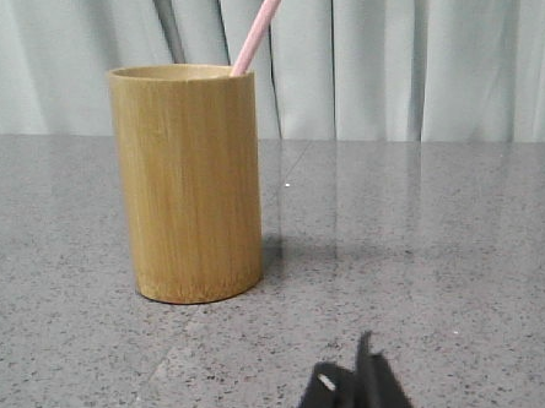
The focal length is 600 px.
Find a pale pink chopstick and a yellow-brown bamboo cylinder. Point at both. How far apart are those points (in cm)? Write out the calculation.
Pale pink chopstick: at (248, 55), depth: about 33.6 cm
Yellow-brown bamboo cylinder: at (182, 117), depth: about 31.8 cm
Difference across the image: about 4.9 cm
Depth difference = 33.6 - 31.8 = 1.8 cm
Total distance = sqrt(difference across the image^2 + depth difference^2) = sqrt(4.9^2 + 1.8^2) = 5.2 cm
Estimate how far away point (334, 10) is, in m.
0.706
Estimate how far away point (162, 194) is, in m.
0.332
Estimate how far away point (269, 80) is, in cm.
75.0
